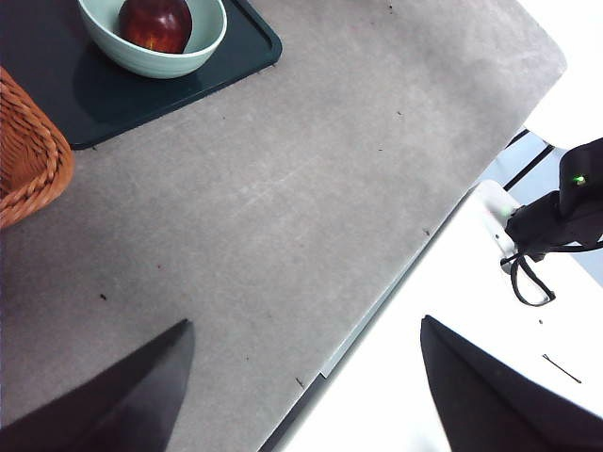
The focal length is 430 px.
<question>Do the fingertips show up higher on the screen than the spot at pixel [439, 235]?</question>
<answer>No.</answer>
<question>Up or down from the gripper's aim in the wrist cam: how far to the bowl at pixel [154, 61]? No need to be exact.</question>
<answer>7 cm up.</answer>
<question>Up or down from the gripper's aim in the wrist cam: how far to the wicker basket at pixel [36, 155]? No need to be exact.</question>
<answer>2 cm up.</answer>
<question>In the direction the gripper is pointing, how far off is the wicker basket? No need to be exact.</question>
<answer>Around 16 cm.</answer>
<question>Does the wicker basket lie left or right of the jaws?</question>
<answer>Left.</answer>
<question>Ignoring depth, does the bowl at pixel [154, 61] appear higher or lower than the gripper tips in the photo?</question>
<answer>Higher.</answer>
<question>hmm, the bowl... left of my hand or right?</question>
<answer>Left.</answer>
